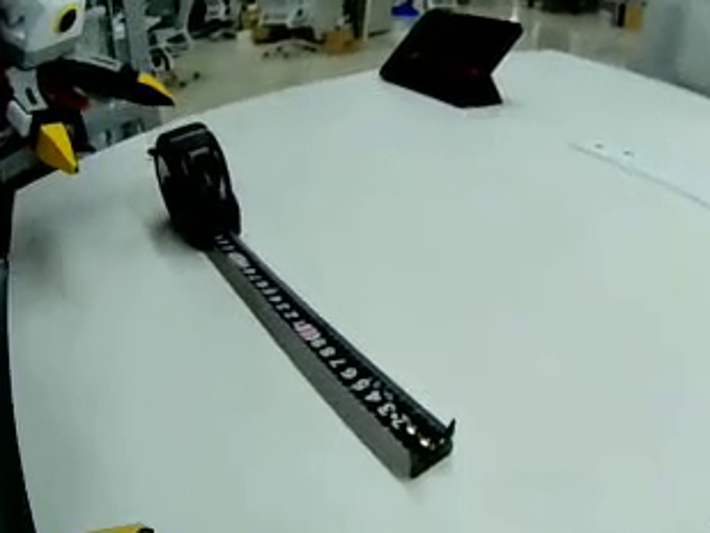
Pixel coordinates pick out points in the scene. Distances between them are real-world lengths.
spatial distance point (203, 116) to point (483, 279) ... 56.0 cm
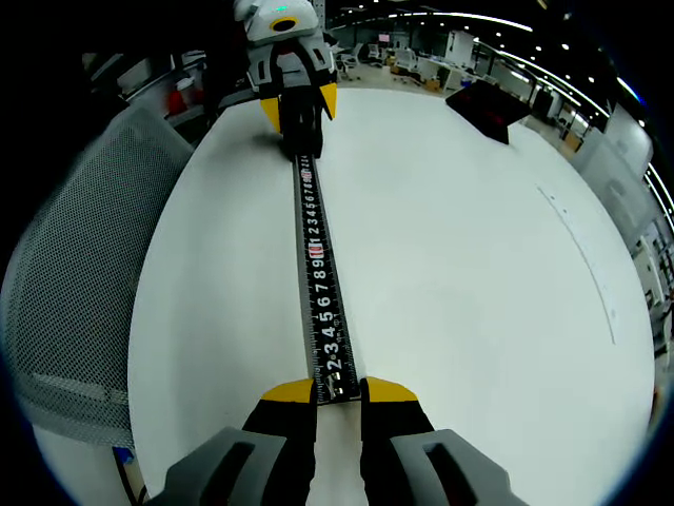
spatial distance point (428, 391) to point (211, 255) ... 19.2 cm
